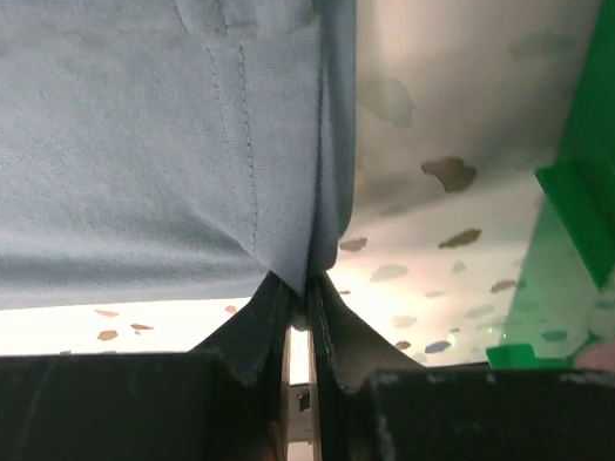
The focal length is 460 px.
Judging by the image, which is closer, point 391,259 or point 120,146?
point 120,146

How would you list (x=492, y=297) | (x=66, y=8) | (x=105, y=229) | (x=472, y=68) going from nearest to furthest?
(x=66, y=8) → (x=472, y=68) → (x=105, y=229) → (x=492, y=297)

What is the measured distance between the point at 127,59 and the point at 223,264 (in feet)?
0.245

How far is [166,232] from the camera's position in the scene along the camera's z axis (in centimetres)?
14.3

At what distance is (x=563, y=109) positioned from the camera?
11.8 cm

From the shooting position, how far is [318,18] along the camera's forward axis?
91 millimetres

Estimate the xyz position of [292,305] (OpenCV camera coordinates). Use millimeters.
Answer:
(-4, 19, 119)

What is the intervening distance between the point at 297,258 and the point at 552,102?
7.9 centimetres

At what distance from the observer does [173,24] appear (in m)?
0.092

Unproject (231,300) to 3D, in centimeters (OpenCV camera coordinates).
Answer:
(-3.1, 2.8, 18.7)

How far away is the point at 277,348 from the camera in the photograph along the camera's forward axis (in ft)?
0.267

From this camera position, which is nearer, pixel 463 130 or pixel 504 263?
pixel 463 130

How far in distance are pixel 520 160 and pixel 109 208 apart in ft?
0.394

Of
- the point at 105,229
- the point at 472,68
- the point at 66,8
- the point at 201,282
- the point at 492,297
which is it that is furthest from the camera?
the point at 492,297

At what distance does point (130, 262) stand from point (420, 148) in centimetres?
10.0

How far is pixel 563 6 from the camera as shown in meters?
0.096

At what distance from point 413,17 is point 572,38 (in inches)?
1.46

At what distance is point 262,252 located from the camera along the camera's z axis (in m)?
0.142

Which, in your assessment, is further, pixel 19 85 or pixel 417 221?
pixel 417 221

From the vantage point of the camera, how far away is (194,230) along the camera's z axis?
0.468 feet

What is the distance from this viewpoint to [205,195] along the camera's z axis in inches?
5.20

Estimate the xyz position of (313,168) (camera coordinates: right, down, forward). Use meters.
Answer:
(0.002, -0.016, 0.121)

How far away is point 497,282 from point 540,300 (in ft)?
0.076
